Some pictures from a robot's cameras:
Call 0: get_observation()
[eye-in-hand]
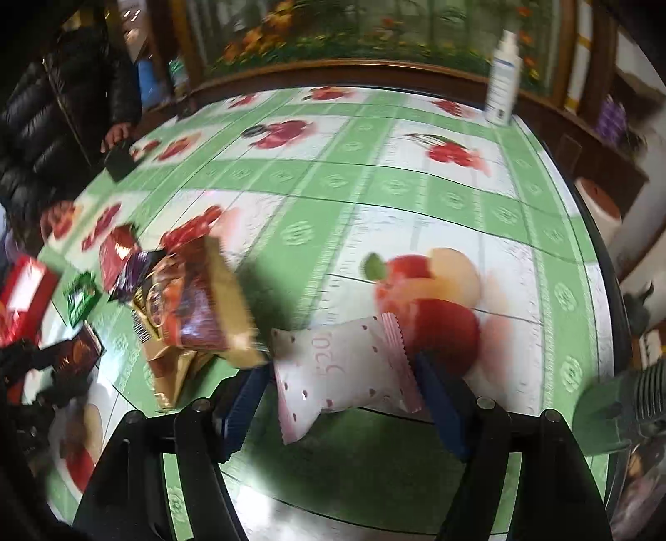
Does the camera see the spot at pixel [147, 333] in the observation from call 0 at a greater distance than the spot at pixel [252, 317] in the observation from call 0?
no

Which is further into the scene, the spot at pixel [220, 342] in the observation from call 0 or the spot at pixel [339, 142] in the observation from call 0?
the spot at pixel [339, 142] in the observation from call 0

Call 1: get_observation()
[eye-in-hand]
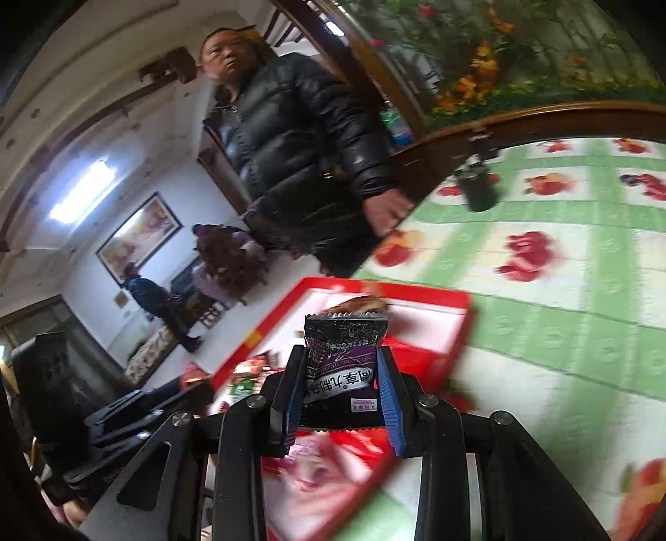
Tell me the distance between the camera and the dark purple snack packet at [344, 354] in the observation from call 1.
0.119 meters

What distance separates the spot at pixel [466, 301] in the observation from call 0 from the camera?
0.138 meters

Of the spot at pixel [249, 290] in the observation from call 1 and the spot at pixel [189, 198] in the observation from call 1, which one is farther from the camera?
the spot at pixel [189, 198] in the observation from call 1

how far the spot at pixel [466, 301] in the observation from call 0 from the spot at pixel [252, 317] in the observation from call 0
0.126 meters

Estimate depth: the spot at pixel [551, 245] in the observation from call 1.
0.204 meters

